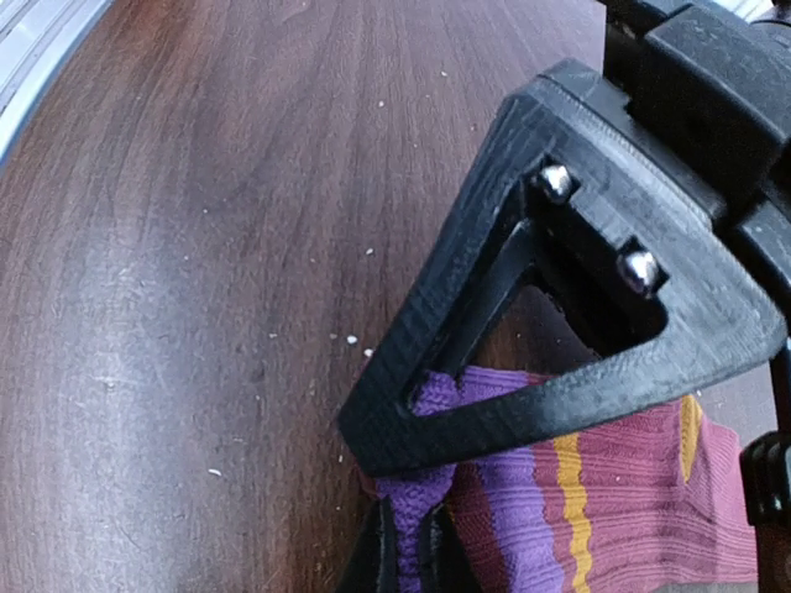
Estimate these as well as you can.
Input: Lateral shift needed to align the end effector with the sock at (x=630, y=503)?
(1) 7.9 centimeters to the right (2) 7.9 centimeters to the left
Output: 1
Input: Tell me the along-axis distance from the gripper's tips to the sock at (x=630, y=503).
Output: 1.8 centimeters
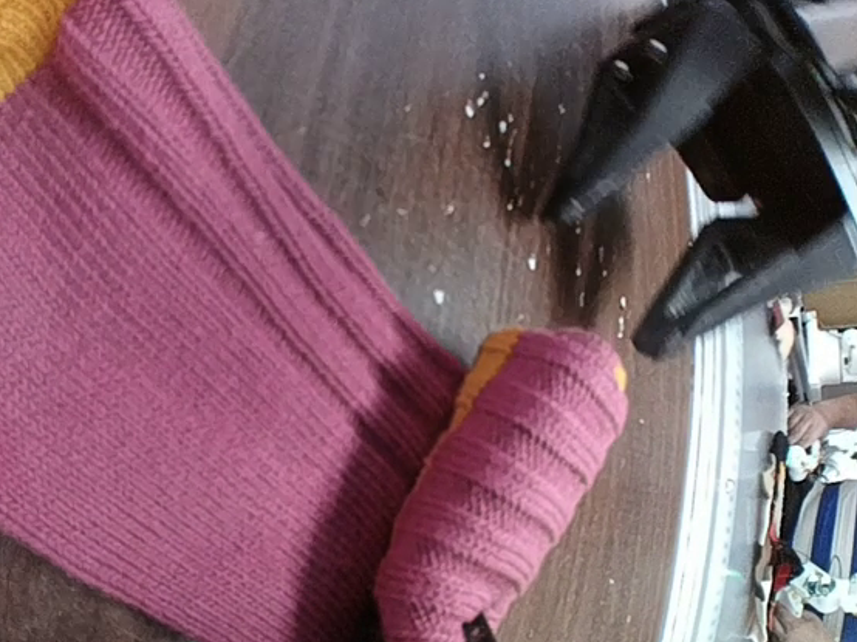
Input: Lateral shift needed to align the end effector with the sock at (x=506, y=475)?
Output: 1.3 centimeters to the right
